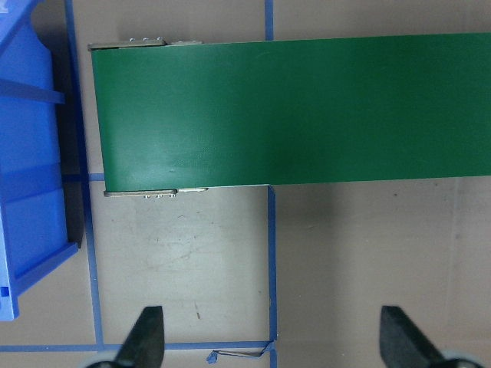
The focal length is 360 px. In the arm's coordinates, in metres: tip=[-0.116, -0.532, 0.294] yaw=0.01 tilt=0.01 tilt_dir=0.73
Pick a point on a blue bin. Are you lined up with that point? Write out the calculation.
Blue bin: pixel (34, 245)
Spot straight below the gripper: (257, 204)
Offset right in the picture ≈ -0.246 m
Offset up in the picture ≈ -0.028 m
Picture right, in the arm's axes = (cos(yaw), sin(yaw)) = (cos(0.01), sin(0.01)) = (1.000, 0.010)
Picture up, in the arm's axes = (-sin(yaw), cos(yaw)) = (-0.010, 1.000)
Move = offset right × picture right + offset up × picture up = -0.246 × (1.000, 0.010) + (-0.028) × (-0.010, 1.000) = (-0.246, -0.030) m
Target = tip + move = (-0.116, -0.532) + (-0.246, -0.030) = (-0.362, -0.562) m
Distance to move = √((-0.246)² + (-0.030)²) = 0.248 m
Lined up (within 0.02 m)? 0.248 ≥ 0.02, so no
